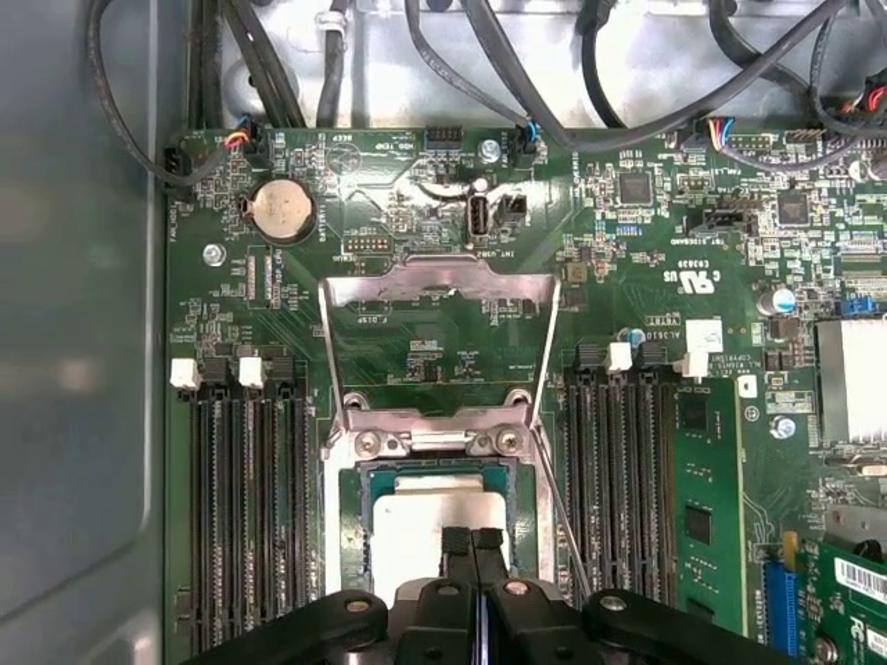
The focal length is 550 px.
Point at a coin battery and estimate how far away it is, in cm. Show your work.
Location: (280, 208)
Endpoints: (258, 186), (308, 236)
Size in the image = √((308 − 258)² + (236 − 186)²) = 71 px
True size ≈ 2.3 cm
Distance from the camera = focal length × true size / size in the image = 550 × 2.3 / 71 = 17.8 cm
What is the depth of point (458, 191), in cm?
19.1
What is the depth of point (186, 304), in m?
0.184
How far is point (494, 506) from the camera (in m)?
0.172
